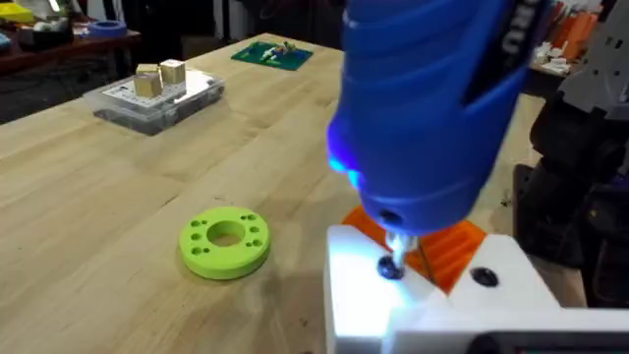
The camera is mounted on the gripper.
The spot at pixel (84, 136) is 0 mm above the work surface.
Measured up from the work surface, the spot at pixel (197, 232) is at 20 mm.
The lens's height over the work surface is 284 mm.
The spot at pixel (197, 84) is 29 mm above the work surface.
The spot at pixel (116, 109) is 22 mm above the work surface.
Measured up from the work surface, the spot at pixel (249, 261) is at 18 mm.
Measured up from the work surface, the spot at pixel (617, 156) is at 122 mm.
